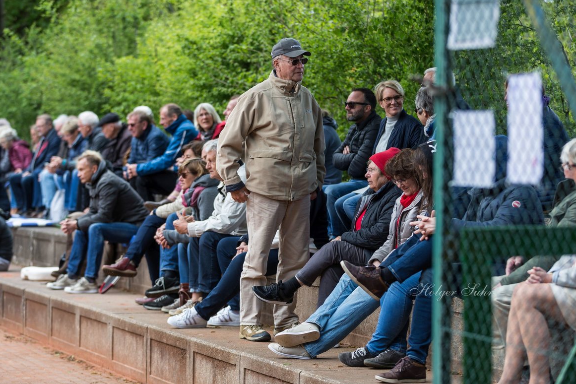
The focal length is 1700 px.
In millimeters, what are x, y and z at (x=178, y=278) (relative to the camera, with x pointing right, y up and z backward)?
(-1072, -850, -16679)

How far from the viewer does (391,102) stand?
14.0 m

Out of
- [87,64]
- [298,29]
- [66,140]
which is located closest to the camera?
[298,29]

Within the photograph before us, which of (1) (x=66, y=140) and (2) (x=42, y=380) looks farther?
(1) (x=66, y=140)

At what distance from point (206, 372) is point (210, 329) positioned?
1551 mm

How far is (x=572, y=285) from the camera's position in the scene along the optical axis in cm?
761

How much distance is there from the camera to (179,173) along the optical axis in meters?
16.7

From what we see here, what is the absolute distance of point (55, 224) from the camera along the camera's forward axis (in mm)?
26527

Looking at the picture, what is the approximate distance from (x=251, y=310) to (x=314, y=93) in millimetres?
7401

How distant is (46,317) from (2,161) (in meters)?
12.5

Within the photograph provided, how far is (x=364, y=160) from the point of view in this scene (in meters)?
14.8

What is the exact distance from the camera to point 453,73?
693 cm

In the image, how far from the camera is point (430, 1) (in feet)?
53.9

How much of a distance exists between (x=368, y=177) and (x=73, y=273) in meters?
7.77

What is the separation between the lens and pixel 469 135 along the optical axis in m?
6.89

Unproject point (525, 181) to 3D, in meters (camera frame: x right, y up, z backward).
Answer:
(1.07, 0.05, -7.67)

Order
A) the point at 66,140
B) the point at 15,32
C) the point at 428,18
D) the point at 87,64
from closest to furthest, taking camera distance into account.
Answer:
the point at 428,18
the point at 66,140
the point at 87,64
the point at 15,32

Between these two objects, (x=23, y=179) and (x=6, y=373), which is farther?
(x=23, y=179)

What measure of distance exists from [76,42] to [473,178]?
33000mm

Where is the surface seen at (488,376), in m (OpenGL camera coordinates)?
(0.80, -0.74, -6.82)

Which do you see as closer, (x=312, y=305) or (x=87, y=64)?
(x=312, y=305)

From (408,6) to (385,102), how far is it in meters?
3.15

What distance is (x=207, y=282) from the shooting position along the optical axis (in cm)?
1452
